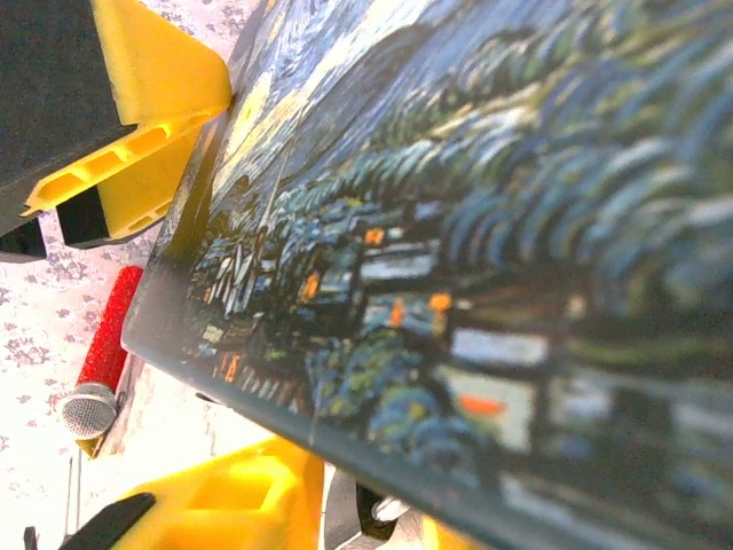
### Between the spot at [41, 482] and the spot at [75, 395], which is further from where the shot was taken? Return JSON.
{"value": "spot at [41, 482]"}

### Between the spot at [255, 83] and the spot at [302, 500], which is further from where the shot was taken? Return JSON.
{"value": "spot at [255, 83]"}

### Between the spot at [258, 510] and the spot at [33, 159], which is further from where the shot was taken? Return JSON.
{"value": "spot at [33, 159]"}

### I want to know how far the spot at [110, 291] is from the camera. Report lengths in centimetres. Return JSON.
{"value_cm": 59.2}

